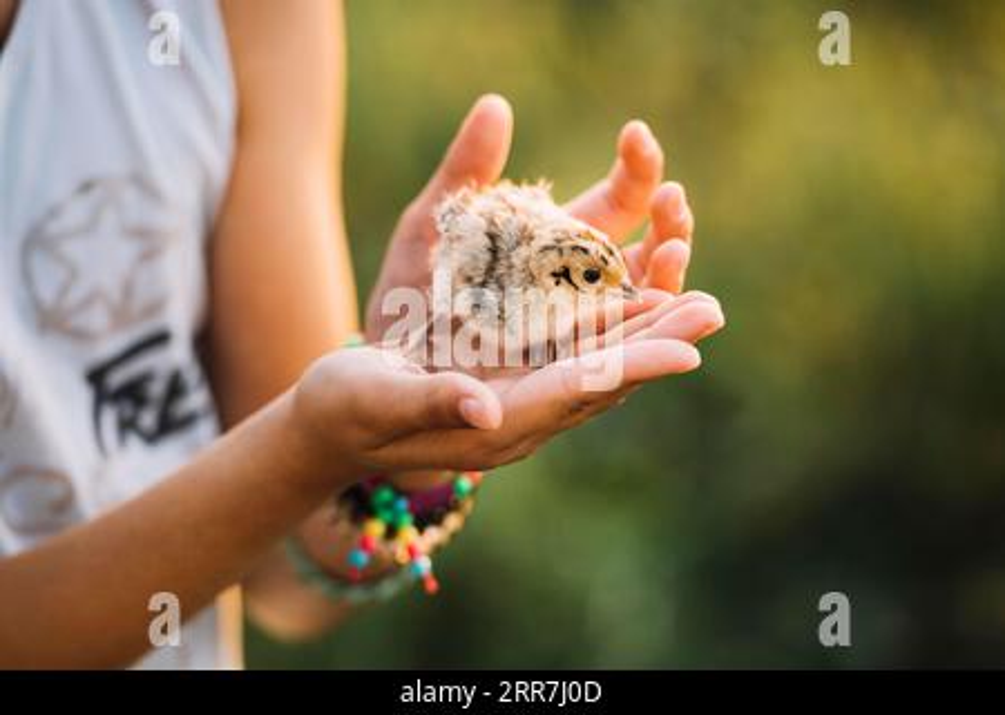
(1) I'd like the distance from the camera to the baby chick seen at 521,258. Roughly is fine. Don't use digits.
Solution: sixty-nine centimetres
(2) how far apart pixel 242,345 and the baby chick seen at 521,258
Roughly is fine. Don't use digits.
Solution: seventeen centimetres
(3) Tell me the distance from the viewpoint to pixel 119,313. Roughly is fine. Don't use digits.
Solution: seventy-six centimetres
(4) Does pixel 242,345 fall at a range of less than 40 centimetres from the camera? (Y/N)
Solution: N
